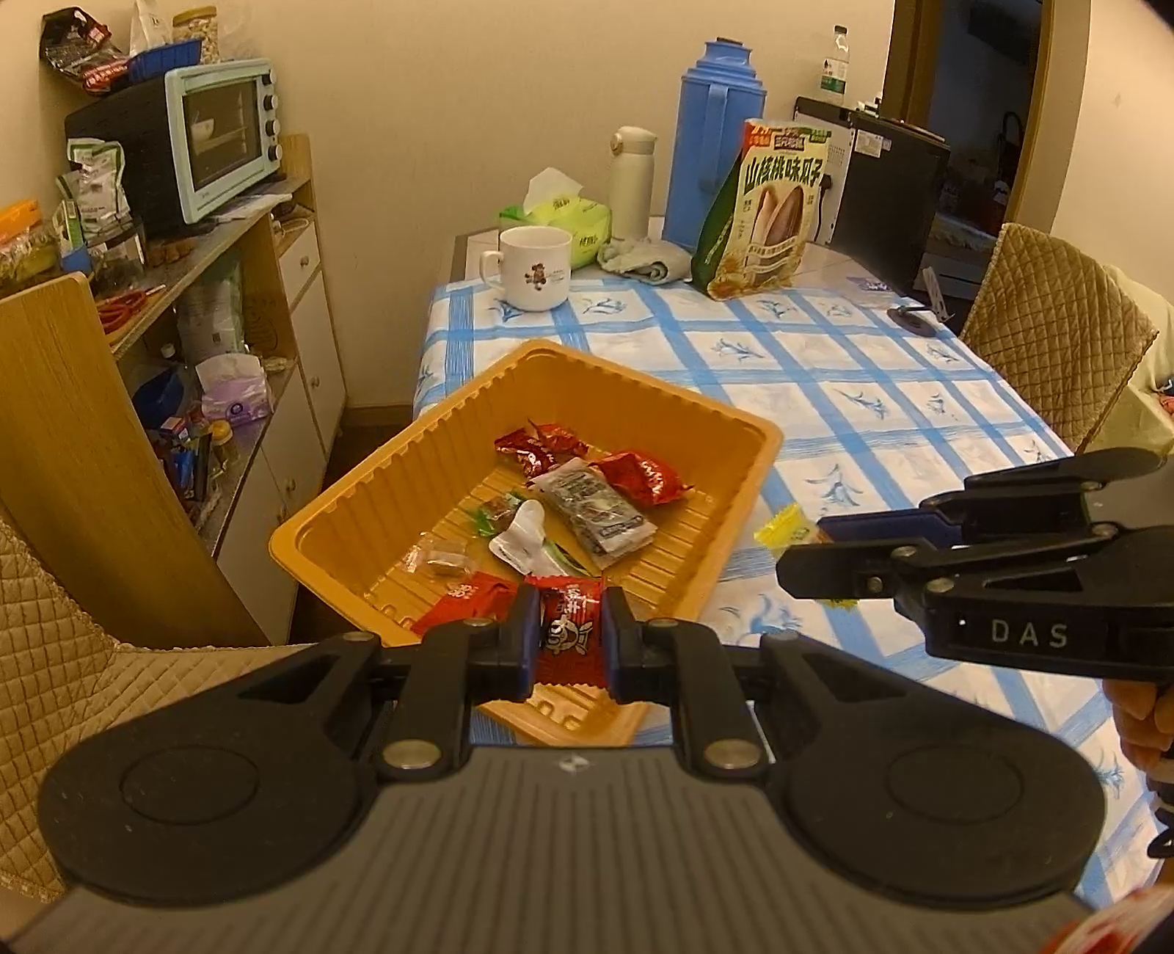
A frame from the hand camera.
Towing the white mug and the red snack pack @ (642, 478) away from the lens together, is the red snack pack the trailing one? yes
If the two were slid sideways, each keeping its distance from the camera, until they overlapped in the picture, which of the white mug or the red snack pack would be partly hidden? the white mug
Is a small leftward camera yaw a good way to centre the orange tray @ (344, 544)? yes
